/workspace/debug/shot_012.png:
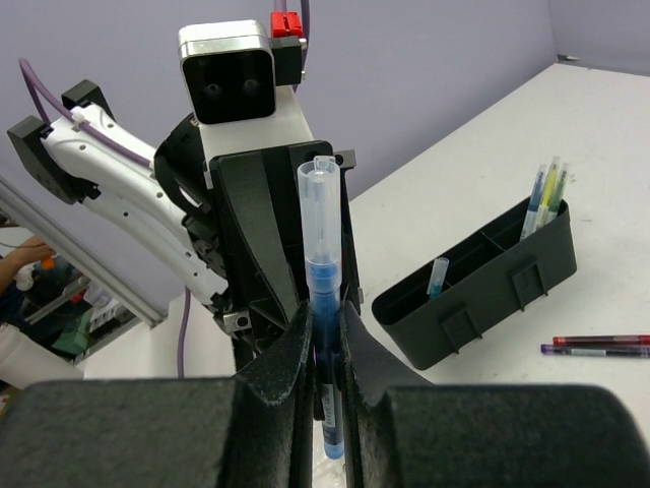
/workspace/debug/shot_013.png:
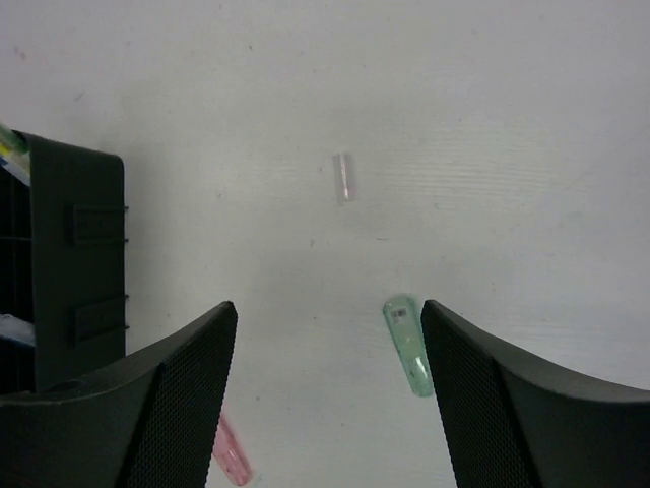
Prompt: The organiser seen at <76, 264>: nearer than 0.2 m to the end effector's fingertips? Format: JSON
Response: {"result": false}

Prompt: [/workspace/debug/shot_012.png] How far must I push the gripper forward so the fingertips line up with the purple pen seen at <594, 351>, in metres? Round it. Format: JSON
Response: {"result_m": 0.09}

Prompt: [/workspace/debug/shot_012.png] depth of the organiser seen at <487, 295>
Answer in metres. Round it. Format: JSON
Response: {"result_m": 0.44}

